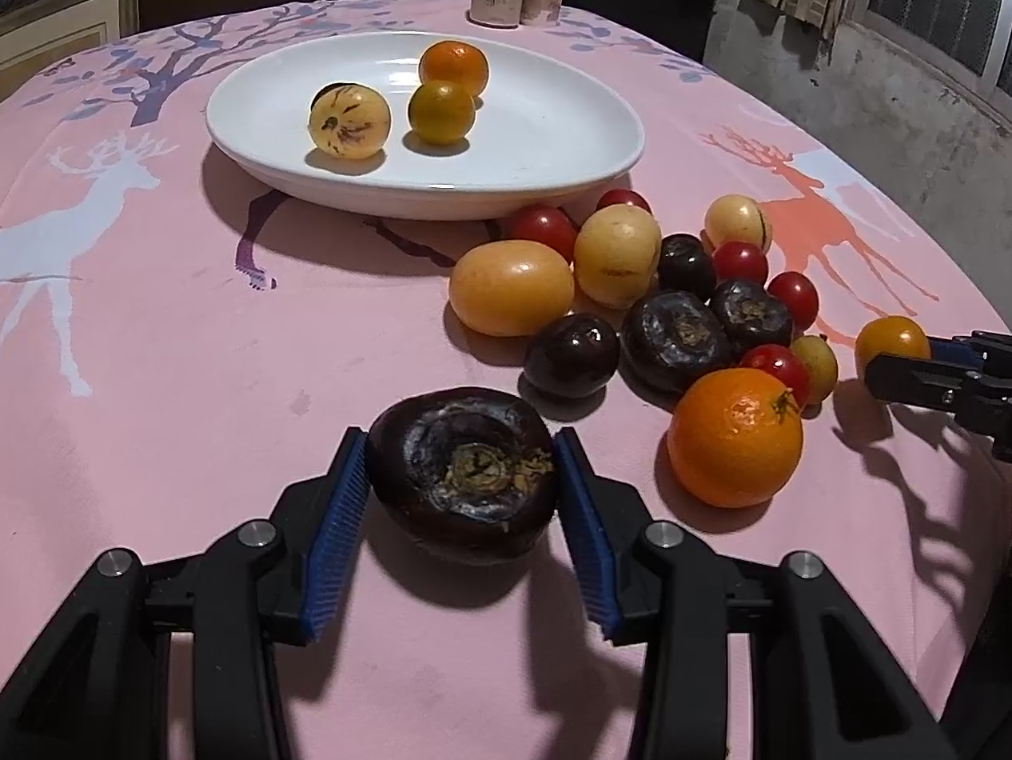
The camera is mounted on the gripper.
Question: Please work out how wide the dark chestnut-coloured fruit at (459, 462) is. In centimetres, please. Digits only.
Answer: 4.2

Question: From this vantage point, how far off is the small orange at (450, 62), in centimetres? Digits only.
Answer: 28.3

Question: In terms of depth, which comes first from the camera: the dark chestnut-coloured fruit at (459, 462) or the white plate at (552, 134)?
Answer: dark chestnut-coloured fruit

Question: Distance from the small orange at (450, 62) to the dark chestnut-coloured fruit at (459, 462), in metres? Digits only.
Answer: 0.264

